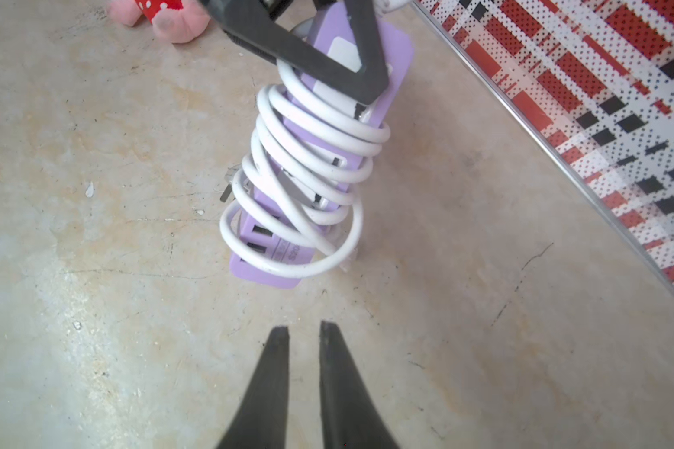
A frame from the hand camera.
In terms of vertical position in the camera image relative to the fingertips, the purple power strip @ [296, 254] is further up.
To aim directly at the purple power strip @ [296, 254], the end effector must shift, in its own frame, down.
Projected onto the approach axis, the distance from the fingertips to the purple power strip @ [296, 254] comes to 0.080 meters.
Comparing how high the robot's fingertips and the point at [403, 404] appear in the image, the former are higher.
